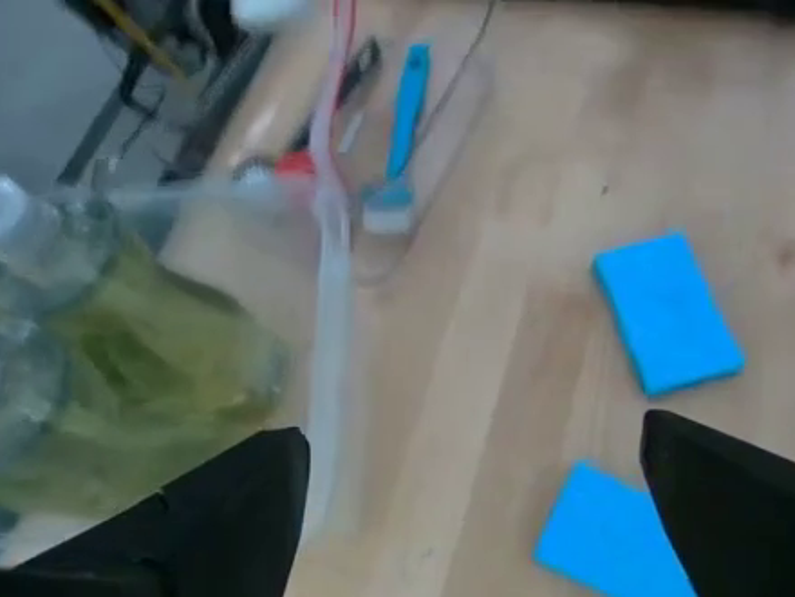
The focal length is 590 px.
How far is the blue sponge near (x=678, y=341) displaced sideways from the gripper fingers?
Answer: Right: 15.5cm.
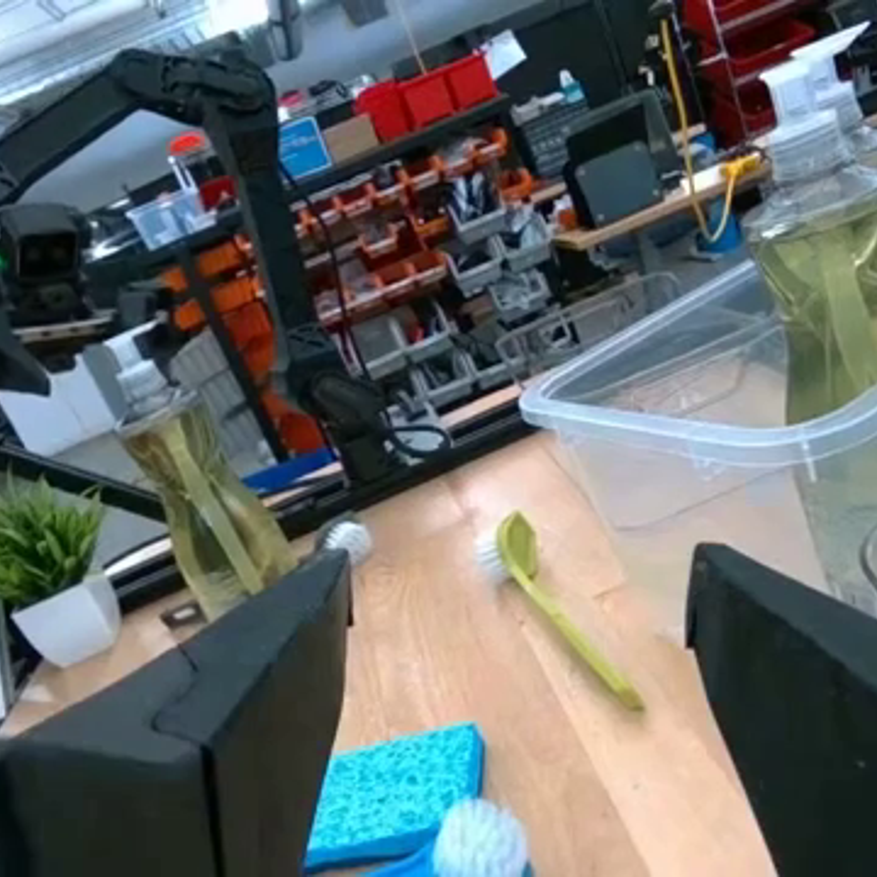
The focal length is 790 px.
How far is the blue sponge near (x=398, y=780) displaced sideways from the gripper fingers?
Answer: Left: 2.9cm.
